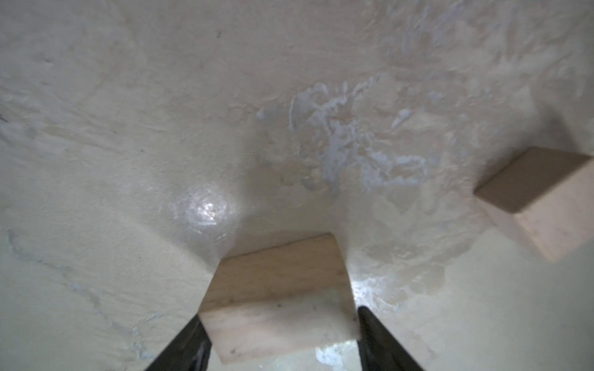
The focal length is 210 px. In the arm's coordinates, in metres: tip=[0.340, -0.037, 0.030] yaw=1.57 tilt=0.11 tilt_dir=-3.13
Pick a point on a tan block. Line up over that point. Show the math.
Tan block: pixel (276, 282)
Going straight down, the gripper lands at: (283, 299)
Offset right in the image ≈ -0.003 m
Offset up in the image ≈ 0.016 m
Image right, in the arm's axes = (cos(yaw), sin(yaw)) = (cos(1.57), sin(1.57)) = (0.001, 1.000)
Image up, in the arm's axes = (-sin(yaw), cos(yaw)) = (-1.000, 0.001)
Move = offset right · image right + offset up · image up = -0.003 · (0.001, 1.000) + 0.016 · (-1.000, 0.001) = (-0.016, -0.003) m
New position = tip + move = (0.340, -0.037) + (-0.016, -0.003) = (0.324, -0.040) m
Length of the move = √((-0.016)² + (-0.003)²) = 0.016 m
Lined up before moving (within 0.02 m)? 0.016 < 0.02, so yes
